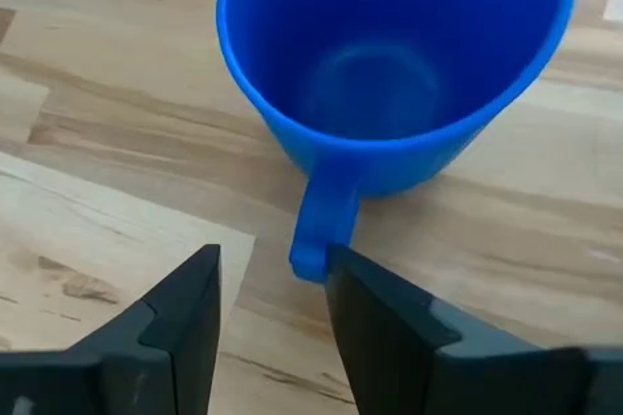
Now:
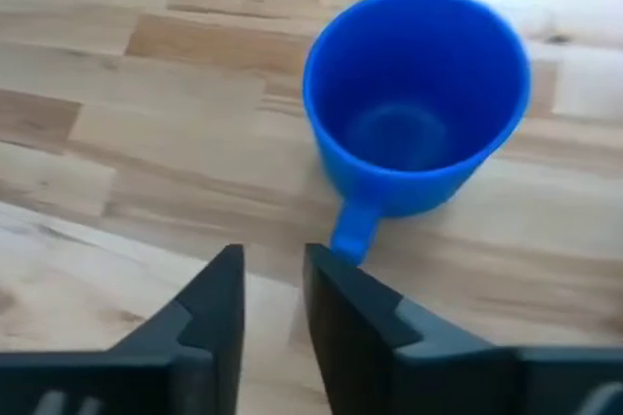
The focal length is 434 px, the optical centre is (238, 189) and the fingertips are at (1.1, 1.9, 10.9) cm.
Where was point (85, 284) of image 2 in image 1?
[3, 223]
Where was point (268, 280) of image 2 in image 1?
[221, 226]
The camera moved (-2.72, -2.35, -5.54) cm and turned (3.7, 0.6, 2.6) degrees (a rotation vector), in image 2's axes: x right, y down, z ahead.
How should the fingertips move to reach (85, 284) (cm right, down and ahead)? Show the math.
In image 1: (3, 223)
Lens distortion: small
Corrected for the turn = (3, 223) rotated by (-3.7, -0.6, -2.6) degrees = (-2, 263)
Disparity in x = -2 - 85 = -87 px
Pixels from centre = -2 - 238 = -240 px
Depth = (focal length * move right - pixels from centre * move ahead) / disparity = (434 * (-2.72) - (-240) * (-5.54)) / (-87) = (-1180.48 - 1329.6) / (-87) = -2510.08 / (-87) = 28.9 cm
Right of the camera = (x - centre x) * depth / focal length = (85 - 238) * 28.9 / 434 = -10.2 cm
Down from the camera = (y - centre y) * depth / focal length = (284 - 189) * 28.9 / 434 = 6.3 cm
Offset = (right, down, depth) - fingertips = (-10.2, 6.3, 28.9) - (1.1, 1.9, 10.9) = (-11.3, 4.4, 18.0) cm
Between the fingers? no
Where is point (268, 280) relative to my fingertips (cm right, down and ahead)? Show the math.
In image 1: (221, 226)
Lens distortion: small
Corrected for the turn = (221, 226) rotated by (-3.7, -0.6, -2.6) degrees = (219, 255)
Disparity in x = 219 - 268 = -49 px
Pixels from centre = 219 - 238 = -19 px
Depth = (focal length * move right - pixels from centre * move ahead) / disparity = (434 * (-2.72) - (-19) * (-5.54)) / (-49) = (-1180.48 - 105.26) / (-49) = -1285.74 / (-49) = 26.2 cm
Right of the camera = (x - centre x) * depth / focal length = (268 - 238) * 26.2 / 434 = 1.8 cm
Down from the camera = (y - centre y) * depth / focal length = (280 - 189) * 26.2 / 434 = 5.5 cm
Offset = (right, down, depth) - fingertips = (1.8, 5.5, 26.2) - (1.1, 1.9, 10.9) = (0.7, 3.6, 15.3) cm
Between the fingers? no
